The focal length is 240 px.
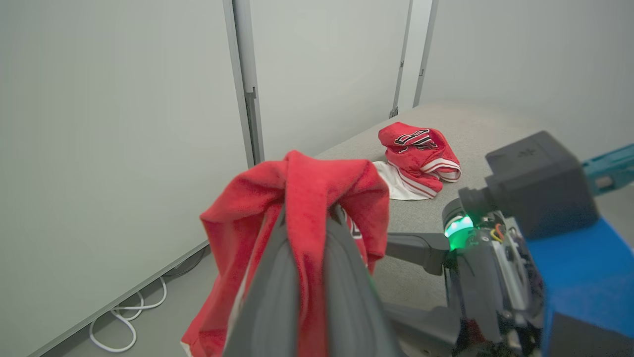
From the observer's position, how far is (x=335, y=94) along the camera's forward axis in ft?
3.355

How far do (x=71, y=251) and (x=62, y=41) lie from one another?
16.01 inches

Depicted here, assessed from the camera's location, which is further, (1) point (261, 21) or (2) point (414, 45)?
(2) point (414, 45)

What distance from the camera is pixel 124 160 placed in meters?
0.512

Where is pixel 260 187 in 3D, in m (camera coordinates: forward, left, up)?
(0.093, 0.021, -0.006)

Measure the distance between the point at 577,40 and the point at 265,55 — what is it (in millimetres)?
1192

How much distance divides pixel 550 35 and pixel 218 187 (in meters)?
1.391

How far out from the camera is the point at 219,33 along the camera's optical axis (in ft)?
1.919

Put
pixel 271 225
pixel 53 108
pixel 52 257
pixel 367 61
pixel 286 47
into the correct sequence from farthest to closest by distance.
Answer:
pixel 367 61 → pixel 286 47 → pixel 52 257 → pixel 53 108 → pixel 271 225

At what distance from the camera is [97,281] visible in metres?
0.537

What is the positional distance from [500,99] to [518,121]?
32.1cm

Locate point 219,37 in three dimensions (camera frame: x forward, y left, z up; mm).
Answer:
(588, 240, 330)

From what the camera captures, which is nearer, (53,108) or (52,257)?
(53,108)

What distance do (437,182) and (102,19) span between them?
681 mm

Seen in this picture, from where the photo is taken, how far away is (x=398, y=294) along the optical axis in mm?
397

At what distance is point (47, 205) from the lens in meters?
0.429

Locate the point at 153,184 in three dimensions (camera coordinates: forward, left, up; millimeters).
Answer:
(575, 393, -32)

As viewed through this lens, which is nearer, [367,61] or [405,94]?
[367,61]

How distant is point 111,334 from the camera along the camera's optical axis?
1.892ft

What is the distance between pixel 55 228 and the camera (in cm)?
44.8

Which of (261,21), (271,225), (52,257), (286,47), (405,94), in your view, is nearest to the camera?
(271,225)

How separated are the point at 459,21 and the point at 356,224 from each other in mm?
1403

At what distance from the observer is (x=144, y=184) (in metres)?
0.559
